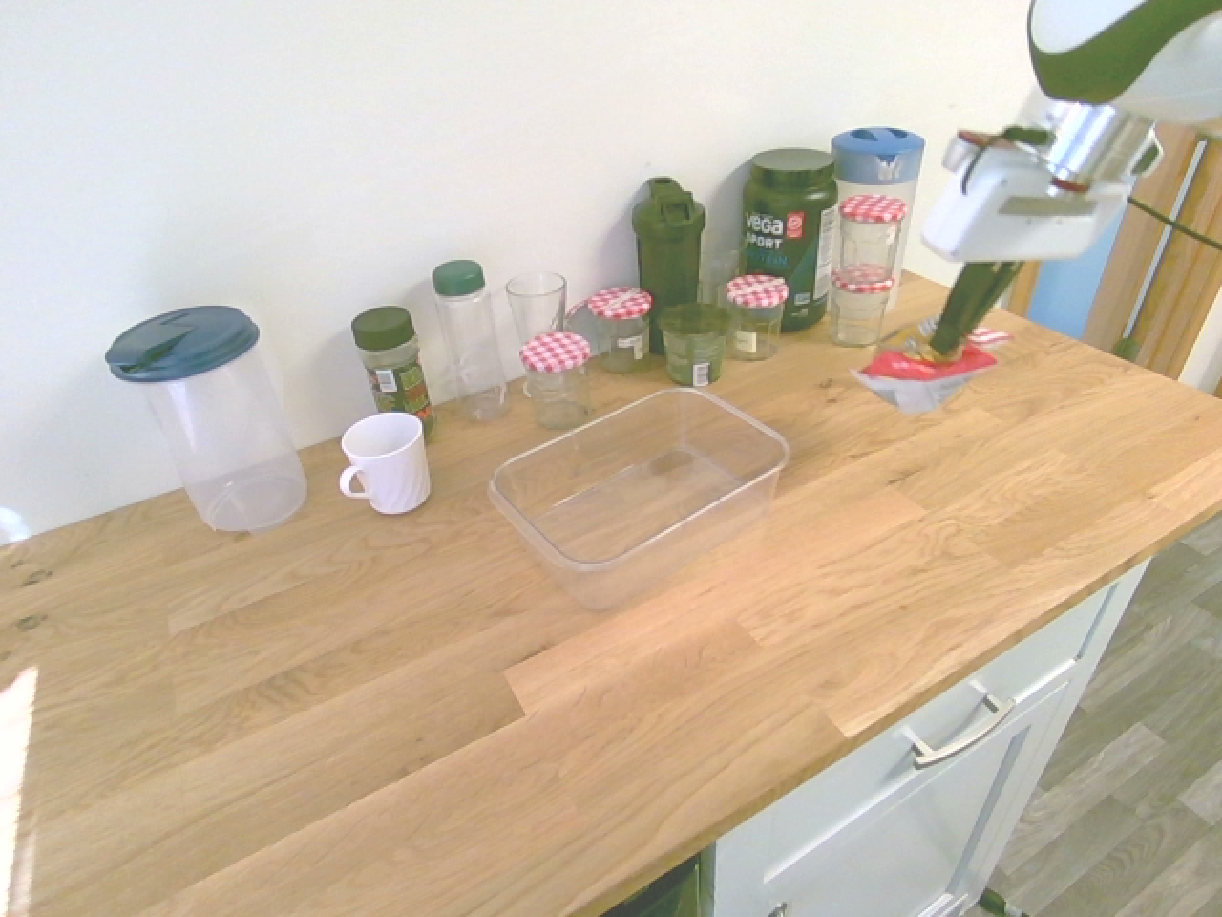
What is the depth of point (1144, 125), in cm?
52.8
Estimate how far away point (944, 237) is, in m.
0.558
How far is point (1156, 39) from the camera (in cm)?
38.9
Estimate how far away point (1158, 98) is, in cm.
43.1
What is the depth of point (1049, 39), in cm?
42.9
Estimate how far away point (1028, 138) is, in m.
0.538
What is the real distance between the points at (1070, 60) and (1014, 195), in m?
0.145
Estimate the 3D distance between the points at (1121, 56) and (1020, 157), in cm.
13.7
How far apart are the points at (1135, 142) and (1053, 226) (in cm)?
8.1
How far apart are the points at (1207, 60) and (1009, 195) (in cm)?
15.1
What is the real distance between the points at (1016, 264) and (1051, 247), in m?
0.029
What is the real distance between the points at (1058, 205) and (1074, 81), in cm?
18.9
